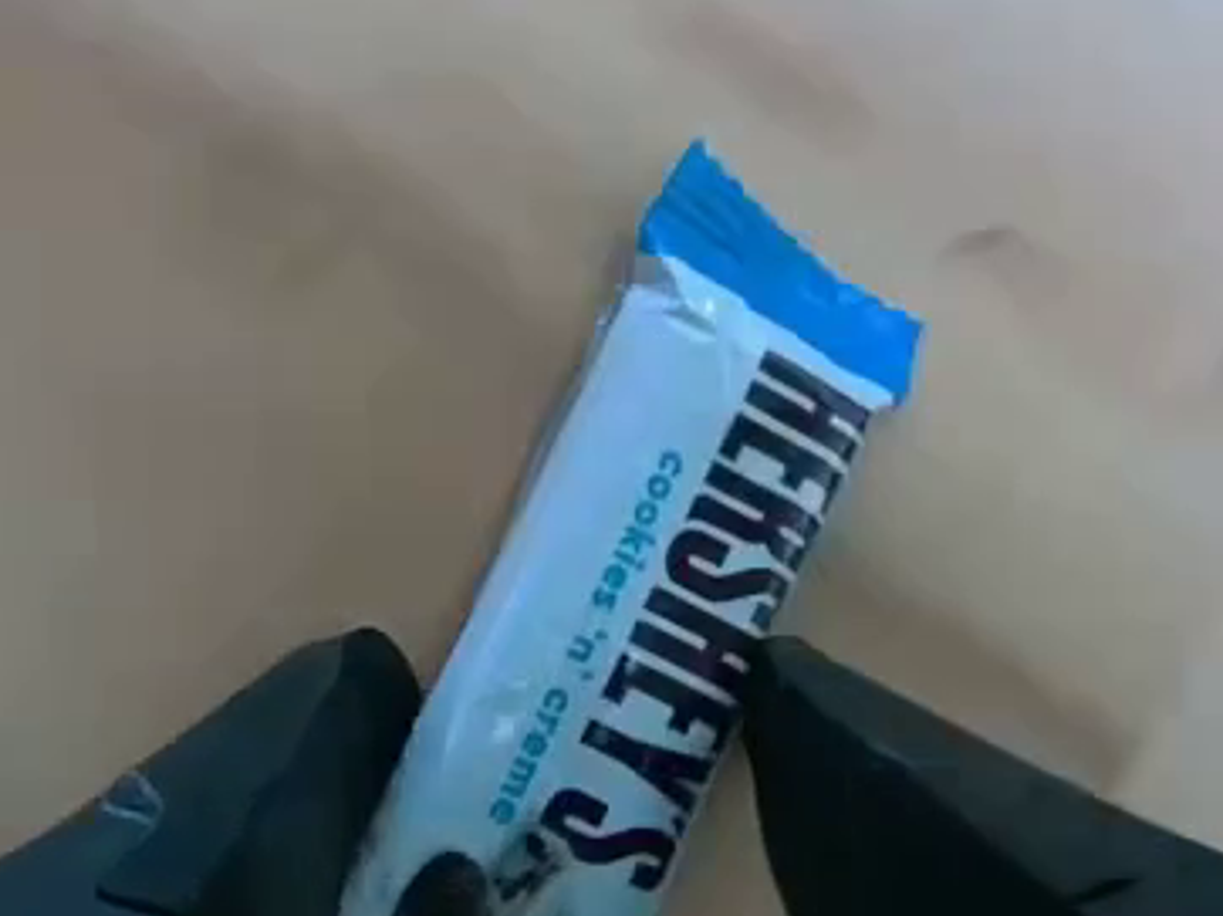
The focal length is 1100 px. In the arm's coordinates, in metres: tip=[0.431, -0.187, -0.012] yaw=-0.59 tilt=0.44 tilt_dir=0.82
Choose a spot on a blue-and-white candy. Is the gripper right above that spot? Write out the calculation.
Blue-and-white candy: pixel (660, 637)
Where the gripper would land: (574, 692)
Gap right in the picture ~ 0.006 m
Gap up in the picture ~ 0.006 m
Picture right, in the arm's axes = (cos(yaw), sin(yaw)) = (cos(-0.59), sin(-0.59)) = (0.831, -0.556)
Picture up, in the arm's axes = (-sin(yaw), cos(yaw)) = (0.556, 0.831)
Move = gap right * picture right + gap up * picture up = 0.006 * (0.831, -0.556) + 0.006 * (0.556, 0.831) = (0.008, 0.002) m
New position = tip + move = (0.431, -0.187) + (0.008, 0.002) = (0.439, -0.185) m
Length of the move = sqrt(0.008**2 + 0.002**2) = 0.008 m
Lined up (within 0.02 m)? 0.008 < 0.02, so yes
